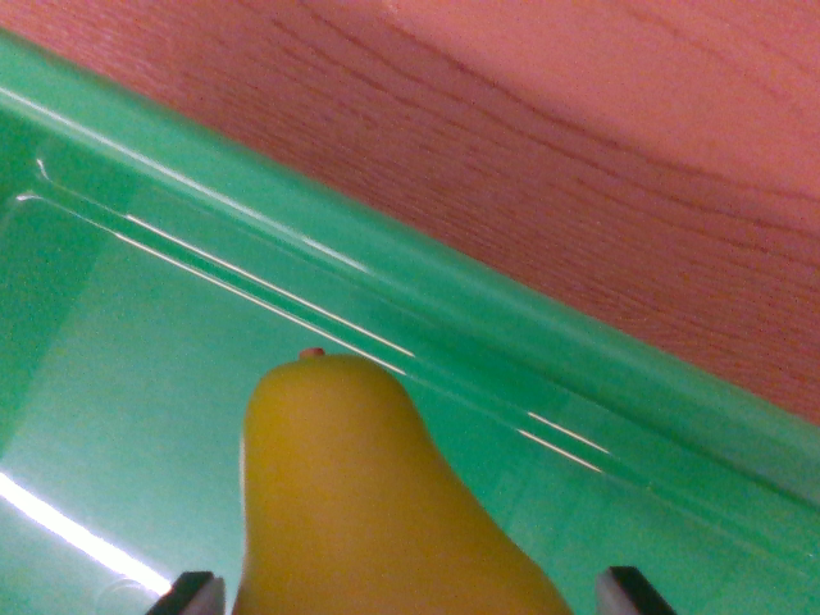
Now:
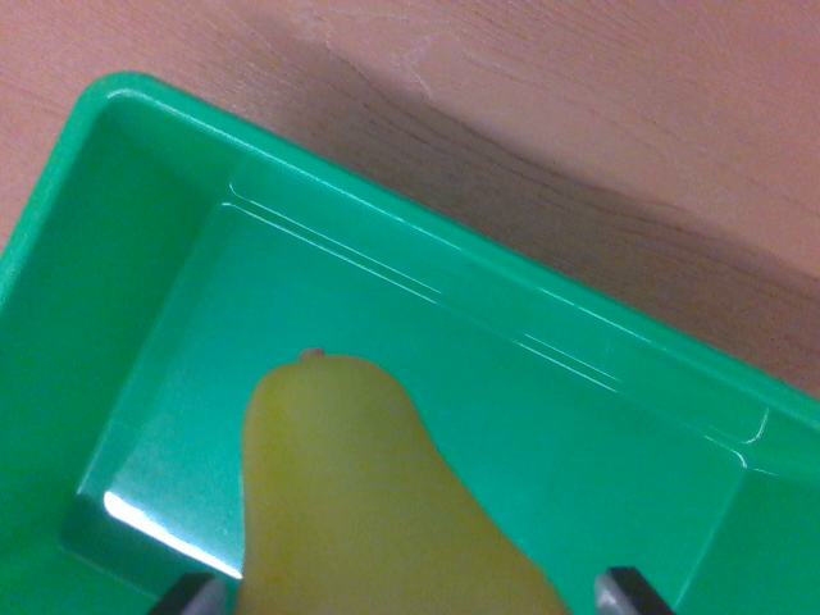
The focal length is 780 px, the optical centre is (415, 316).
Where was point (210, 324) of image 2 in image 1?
[5, 406]
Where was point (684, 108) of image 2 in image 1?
out of view
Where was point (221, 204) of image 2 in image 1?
[17, 197]
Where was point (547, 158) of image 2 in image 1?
[594, 114]
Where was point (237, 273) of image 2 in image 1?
[52, 316]
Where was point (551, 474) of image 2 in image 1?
out of view
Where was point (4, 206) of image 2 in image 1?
out of view
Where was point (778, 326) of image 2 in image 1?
out of view
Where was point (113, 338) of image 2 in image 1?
out of view
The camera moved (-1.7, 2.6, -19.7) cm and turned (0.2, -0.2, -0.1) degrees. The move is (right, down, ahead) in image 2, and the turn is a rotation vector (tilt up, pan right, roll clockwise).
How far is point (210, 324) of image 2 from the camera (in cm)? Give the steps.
Match in image 1: (5, 406)
Lens distortion: small
Without the rotation = (5, 406) rotated by (-0.2, 0.2, 0.1) degrees = (8, 408)
Shift in x = 8 − 210 = -202 px
Pixels from centre = 8 − 415 = -407 px
Depth = (focal length × move right − pixels from centre × move ahead) ÷ shift = (780 × (-1.7) − (-407) × (-19.7)) ÷ (-202) = (-1326 − 8017.9) ÷ (-202) = -9343.9 ÷ (-202) = 46.3 cm
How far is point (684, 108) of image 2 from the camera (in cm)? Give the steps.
Match in image 1: out of view, so can't triangulate
Depth by eye ≈ 45.5 cm
